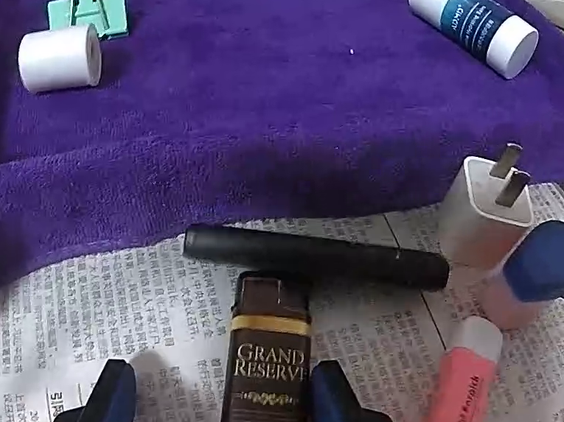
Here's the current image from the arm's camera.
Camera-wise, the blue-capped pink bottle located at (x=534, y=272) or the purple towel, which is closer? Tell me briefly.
the blue-capped pink bottle

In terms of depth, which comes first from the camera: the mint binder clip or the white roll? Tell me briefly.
I'd say the white roll.

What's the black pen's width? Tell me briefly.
About 13 millimetres.

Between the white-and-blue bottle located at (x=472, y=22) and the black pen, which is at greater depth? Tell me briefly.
Looks like the white-and-blue bottle.

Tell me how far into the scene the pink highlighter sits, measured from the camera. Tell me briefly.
110 millimetres from the camera.

